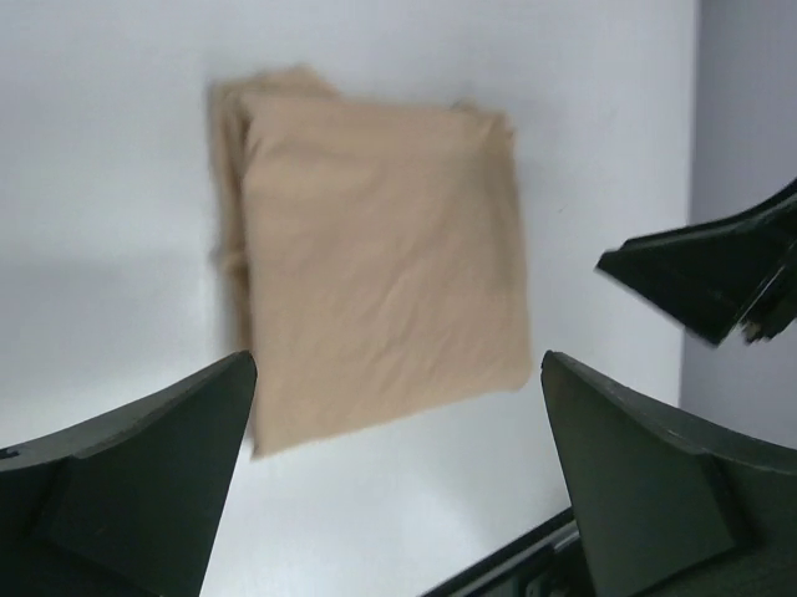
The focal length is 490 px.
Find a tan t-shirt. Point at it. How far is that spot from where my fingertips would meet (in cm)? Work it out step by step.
Where the fingertips would meet: pixel (387, 367), depth: about 14.9 cm
Tan t-shirt: pixel (374, 261), depth: about 37.1 cm
Forward = object depth - fingertip depth = 37.1 - 14.9 = 22.2 cm
Right of the fingertips: about -1.3 cm
Down from the fingertips: about -5.5 cm
Distance = sqrt(forward^2 + right^2 + down^2) = sqrt(22.2^2 + (-1.3)^2 + (-5.5)^2) = 22.9 cm
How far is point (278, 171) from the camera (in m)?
0.321
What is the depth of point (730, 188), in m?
0.647
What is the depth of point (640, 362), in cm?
61.7
